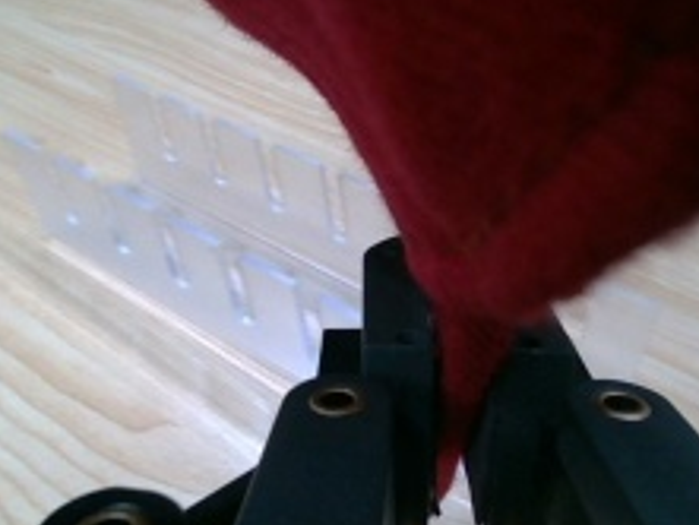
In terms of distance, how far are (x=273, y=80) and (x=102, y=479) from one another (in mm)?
314

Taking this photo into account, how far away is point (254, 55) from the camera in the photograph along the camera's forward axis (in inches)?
20.45

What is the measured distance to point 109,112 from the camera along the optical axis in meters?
0.46

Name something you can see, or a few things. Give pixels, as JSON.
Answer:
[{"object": "red cloth", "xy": [599, 67]}]

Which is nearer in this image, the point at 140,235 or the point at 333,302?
the point at 333,302

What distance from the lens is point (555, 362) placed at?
80mm

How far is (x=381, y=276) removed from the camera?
0.307 feet

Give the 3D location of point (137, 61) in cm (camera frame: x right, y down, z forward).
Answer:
(-15.7, -15.0, 51.6)

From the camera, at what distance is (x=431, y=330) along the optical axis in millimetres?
83

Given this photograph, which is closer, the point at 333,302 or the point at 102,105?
the point at 333,302

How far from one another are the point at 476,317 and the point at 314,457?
25mm

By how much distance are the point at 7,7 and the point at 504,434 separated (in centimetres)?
64.2

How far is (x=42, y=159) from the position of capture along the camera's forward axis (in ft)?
1.04

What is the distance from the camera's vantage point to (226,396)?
0.956 ft

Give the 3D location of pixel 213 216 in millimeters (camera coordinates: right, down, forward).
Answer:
(-75, -25, 381)

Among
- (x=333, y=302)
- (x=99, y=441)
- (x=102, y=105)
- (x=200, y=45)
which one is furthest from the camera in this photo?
(x=200, y=45)

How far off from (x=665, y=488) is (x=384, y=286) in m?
0.04

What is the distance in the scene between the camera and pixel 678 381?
0.954 feet
